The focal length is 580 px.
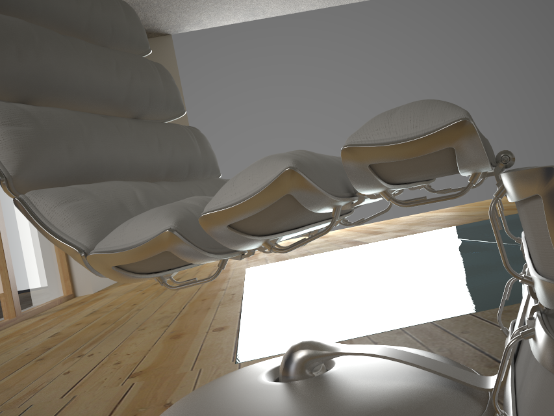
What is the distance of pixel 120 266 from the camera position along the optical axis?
2.21 ft

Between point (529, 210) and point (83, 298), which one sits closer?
point (529, 210)

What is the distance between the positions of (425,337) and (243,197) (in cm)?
73

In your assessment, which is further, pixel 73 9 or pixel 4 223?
pixel 4 223

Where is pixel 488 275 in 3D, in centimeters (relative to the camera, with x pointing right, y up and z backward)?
(63, -20, -171)

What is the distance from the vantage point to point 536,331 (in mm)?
573

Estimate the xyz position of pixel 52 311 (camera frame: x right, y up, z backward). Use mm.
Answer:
(-1314, -604, -3409)

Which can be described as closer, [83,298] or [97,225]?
[97,225]

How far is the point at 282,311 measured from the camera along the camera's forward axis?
1808mm

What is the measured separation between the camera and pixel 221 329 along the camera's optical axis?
1722 millimetres

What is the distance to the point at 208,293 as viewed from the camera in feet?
8.92

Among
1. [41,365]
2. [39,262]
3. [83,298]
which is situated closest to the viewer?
[41,365]

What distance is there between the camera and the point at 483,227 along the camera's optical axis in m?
3.28

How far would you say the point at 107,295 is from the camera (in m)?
3.74

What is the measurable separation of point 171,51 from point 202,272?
313cm

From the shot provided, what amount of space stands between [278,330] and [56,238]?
0.94 metres

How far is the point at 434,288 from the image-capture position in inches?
66.0

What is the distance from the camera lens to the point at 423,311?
141 centimetres

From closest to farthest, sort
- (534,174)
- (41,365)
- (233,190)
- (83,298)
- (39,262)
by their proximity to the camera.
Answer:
(534,174), (233,190), (41,365), (39,262), (83,298)

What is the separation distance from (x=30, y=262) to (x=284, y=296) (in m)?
2.06

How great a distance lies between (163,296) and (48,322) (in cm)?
56

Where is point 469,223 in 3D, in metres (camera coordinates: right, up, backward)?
(1.24, -0.10, -3.70)

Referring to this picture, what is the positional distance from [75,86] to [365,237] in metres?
3.59
